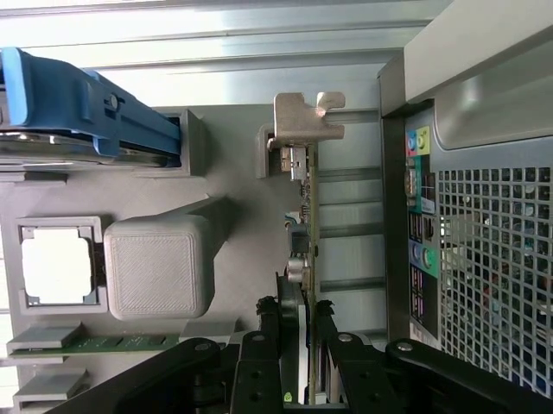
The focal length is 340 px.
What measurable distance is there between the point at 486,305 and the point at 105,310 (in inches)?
8.76

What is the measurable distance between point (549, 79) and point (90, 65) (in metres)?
0.252

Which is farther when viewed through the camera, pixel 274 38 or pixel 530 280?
pixel 274 38

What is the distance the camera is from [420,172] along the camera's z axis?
202 millimetres

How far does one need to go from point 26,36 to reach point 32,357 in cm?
21.2

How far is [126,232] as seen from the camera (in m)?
0.094

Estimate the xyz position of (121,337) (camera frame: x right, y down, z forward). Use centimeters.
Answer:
(-10.7, 8.8, 23.4)

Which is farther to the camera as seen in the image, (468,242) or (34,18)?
(34,18)

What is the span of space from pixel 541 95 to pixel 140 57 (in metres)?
0.225

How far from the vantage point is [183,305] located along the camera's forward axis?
9.5 centimetres

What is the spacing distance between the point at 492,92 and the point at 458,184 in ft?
0.141

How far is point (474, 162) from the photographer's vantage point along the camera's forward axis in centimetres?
14.9

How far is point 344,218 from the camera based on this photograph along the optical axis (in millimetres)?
242

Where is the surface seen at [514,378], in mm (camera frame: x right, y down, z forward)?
(95, 67, 134)

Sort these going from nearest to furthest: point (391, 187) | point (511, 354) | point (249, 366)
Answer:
point (249, 366) < point (511, 354) < point (391, 187)

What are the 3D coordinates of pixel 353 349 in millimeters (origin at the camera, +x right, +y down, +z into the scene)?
(23, 40, 98)

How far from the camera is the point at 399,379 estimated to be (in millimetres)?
95

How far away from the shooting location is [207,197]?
0.233 meters

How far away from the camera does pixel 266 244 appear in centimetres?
23.8

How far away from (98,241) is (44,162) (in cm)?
11.2

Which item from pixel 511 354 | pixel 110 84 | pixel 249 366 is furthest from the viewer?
pixel 511 354

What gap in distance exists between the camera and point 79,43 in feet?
0.747

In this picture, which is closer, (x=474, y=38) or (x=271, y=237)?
(x=474, y=38)
